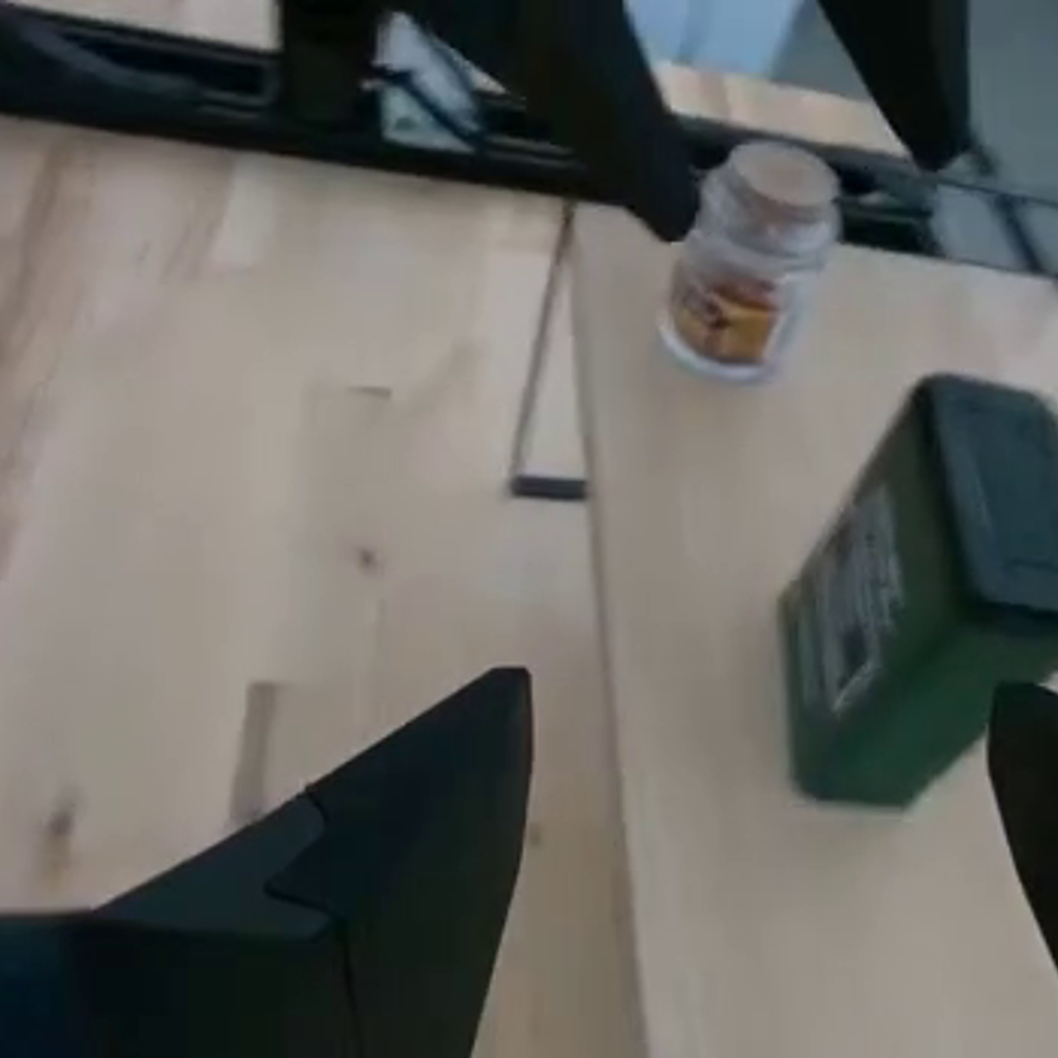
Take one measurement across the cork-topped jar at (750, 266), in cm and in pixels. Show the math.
Physical size ≈ 6.8 cm
Endpoints: (714, 376), (791, 146)
Size in pixels = √((791 - 714)² + (376 - 146)²) = 243 px
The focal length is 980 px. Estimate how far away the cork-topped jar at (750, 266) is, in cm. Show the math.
Depth = focal length · physical size / size in pixels = 980 · 6.8 / 243 = 27.4 cm
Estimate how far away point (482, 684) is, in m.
0.102
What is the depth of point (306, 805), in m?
0.072
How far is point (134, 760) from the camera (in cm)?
33.3
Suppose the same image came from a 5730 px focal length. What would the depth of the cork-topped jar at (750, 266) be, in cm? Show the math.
Depth = focal length · physical size / size in pixels = 5730 · 6.8 / 243 = 160.3 cm
